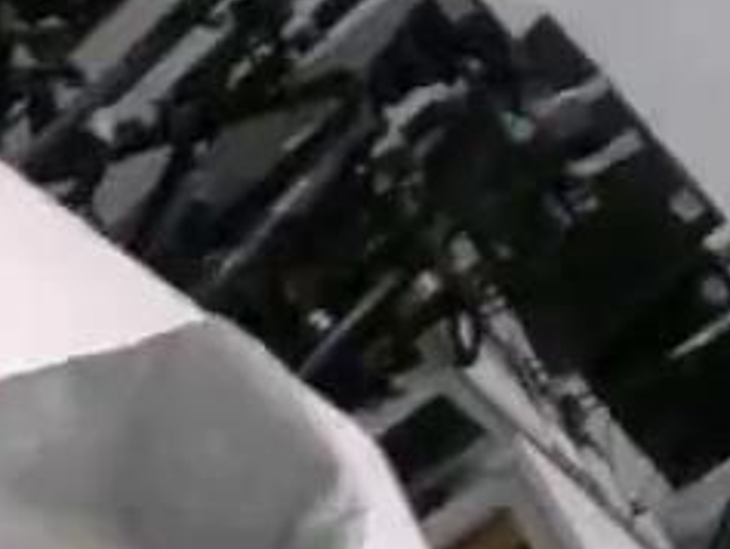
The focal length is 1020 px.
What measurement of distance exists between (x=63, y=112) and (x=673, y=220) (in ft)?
3.17

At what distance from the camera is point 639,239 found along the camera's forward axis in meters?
1.65

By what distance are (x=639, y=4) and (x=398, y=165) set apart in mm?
886

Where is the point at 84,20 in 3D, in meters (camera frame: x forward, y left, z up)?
(1.021, 0.280, 0.250)

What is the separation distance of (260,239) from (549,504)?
0.51 meters

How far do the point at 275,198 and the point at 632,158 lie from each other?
2.305ft

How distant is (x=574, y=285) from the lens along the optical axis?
1705 mm

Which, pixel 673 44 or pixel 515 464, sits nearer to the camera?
pixel 515 464

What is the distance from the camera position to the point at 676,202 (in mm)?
1624

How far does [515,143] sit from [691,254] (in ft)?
1.08

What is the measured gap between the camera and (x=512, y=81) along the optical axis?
123.8 centimetres

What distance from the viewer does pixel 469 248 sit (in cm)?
145.2

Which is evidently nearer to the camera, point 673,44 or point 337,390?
point 337,390

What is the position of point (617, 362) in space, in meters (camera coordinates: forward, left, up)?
(1.891, -0.455, -0.164)

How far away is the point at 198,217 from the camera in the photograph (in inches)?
53.64

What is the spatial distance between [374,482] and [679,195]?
1096mm

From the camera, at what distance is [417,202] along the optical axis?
143.9cm

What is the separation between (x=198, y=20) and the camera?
43.37 inches

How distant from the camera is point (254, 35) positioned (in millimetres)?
1173

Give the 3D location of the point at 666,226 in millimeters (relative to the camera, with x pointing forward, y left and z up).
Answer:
(1623, -457, 67)
